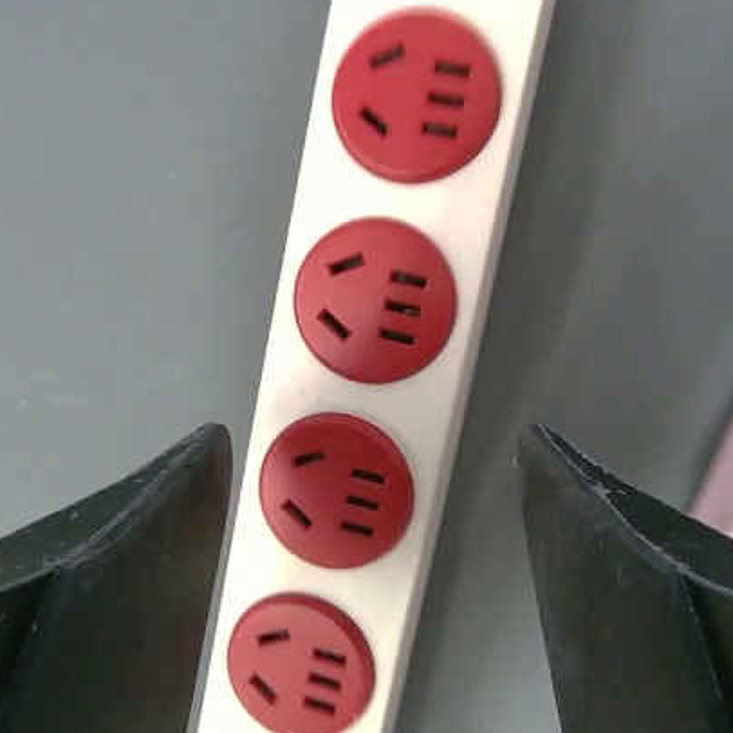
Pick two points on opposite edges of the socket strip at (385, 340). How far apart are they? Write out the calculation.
Physical span ~ 4.8 cm
Opposite edges: (272, 319), (474, 357)
Span in pixels = sqrt((474 - 272)**2 + (357 - 319)**2) = 206 px
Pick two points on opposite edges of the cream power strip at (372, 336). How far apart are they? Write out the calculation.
Physical span ~ 4.8 cm
Opposite edges: (272, 318), (475, 356)
Span in pixels = sqrt((475 - 272)**2 + (356 - 318)**2) = 207 px
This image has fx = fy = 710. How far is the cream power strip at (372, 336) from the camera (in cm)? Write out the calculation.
Distance = focal length * physical span / span in pixels = 710 * 4.8 / 207 = 16.5 cm
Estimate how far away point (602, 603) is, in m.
0.096
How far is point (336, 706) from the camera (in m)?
0.168
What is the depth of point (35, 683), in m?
0.067
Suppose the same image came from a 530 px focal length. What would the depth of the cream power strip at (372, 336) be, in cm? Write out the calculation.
Distance = focal length * physical span / span in pixels = 530 * 4.8 / 207 = 12.3 cm
